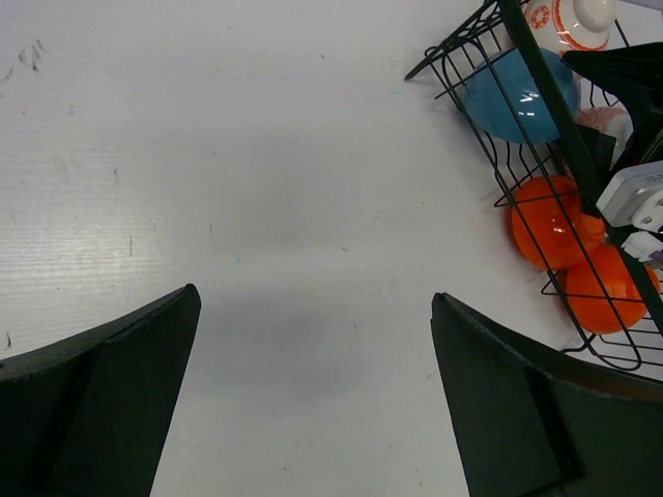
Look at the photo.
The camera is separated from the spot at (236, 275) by 35.7 centimetres.
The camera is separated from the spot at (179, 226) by 34.1 centimetres.
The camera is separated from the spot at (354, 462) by 38.8 centimetres.
